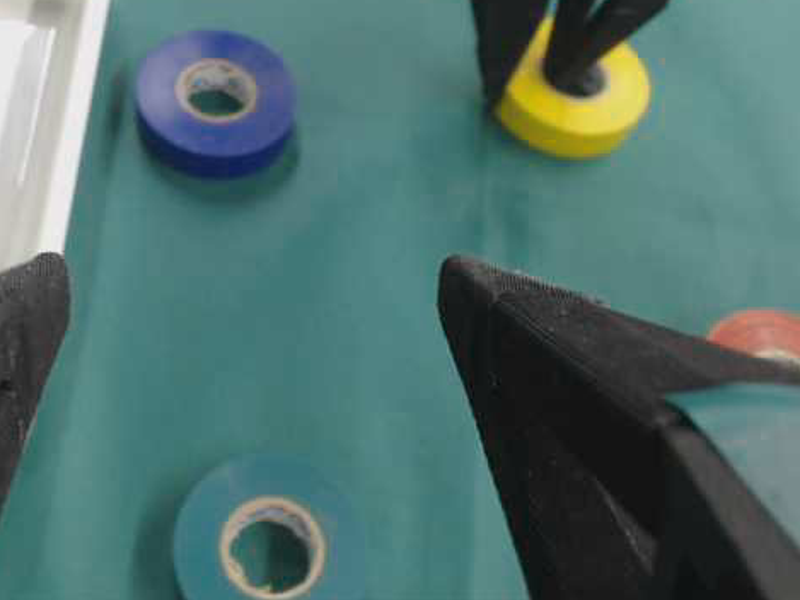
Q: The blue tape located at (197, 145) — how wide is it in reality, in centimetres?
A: Probably around 7.1cm.
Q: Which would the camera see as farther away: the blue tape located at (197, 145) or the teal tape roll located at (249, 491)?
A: That's the blue tape.
